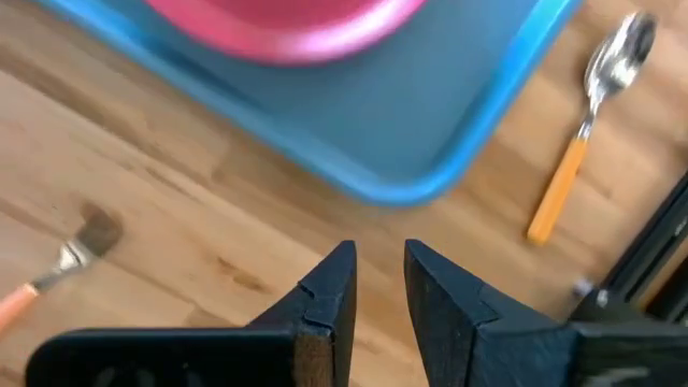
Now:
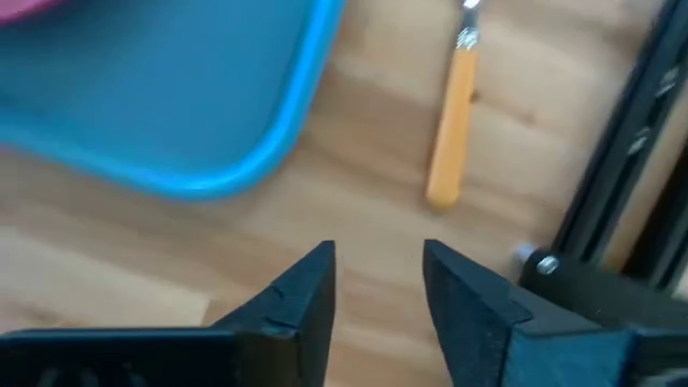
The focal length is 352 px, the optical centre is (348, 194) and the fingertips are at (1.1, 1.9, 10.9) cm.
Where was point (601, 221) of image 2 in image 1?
[642, 276]
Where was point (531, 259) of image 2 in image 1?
[591, 294]
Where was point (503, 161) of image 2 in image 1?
[583, 219]
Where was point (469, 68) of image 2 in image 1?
[580, 151]
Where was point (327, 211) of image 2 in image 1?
[456, 231]
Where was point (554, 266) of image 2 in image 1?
[605, 301]
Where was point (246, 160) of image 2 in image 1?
[424, 184]
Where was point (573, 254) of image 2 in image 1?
[619, 294]
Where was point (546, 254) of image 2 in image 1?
[600, 291]
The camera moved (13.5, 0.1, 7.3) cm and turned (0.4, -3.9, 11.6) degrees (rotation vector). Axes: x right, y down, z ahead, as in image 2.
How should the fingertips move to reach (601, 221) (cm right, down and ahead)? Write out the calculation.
Same point in image 1: (642, 276)
Lens distortion: small
Without the rotation = (642, 276) rotated by (-0.4, 3.9, -11.6) degrees = (697, 217)
Disparity in x = 697 - 601 = 96 px
Pixels from centre = 697 - 348 = 349 px
Depth = (focal length * move right - pixels from centre * move ahead) / disparity = (352 * 13.5 - 349 * 7.3) / 96 = (4752 - 2547.7) / 96 = 2204.3 / 96 = 23.0 cm
Right of the camera = (x - centre x) * depth / focal length = (601 - 348) * 23.0 / 352 = 16.5 cm
Down from the camera = (y - centre y) * depth / focal length = (221 - 194) * 23.0 / 352 = 1.8 cm
Offset = (right, down, depth) - fingertips = (16.5, 1.8, 23.0) - (1.1, 1.9, 10.9) = (15.4, -0.1, 12.1) cm
If I closed now, would that point be between the fingertips? no
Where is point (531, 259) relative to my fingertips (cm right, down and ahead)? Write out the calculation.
Same point in image 1: (591, 294)
Lens distortion: small
Without the rotation = (591, 294) rotated by (-0.4, 3.9, -11.6) degrees = (645, 246)
Disparity in x = 645 - 531 = 114 px
Pixels from centre = 645 - 348 = 297 px
Depth = (focal length * move right - pixels from centre * move ahead) / disparity = (352 * 13.5 - 297 * 7.3) / 114 = (4752 - 2168.1) / 114 = 2583.9 / 114 = 22.7 cm
Right of the camera = (x - centre x) * depth / focal length = (531 - 348) * 22.7 / 352 = 11.8 cm
Down from the camera = (y - centre y) * depth / focal length = (259 - 194) * 22.7 / 352 = 4.2 cm
Offset = (right, down, depth) - fingertips = (11.8, 4.2, 22.7) - (1.1, 1.9, 10.9) = (10.7, 2.3, 11.8) cm
If I closed now, would that point be between the fingertips? no
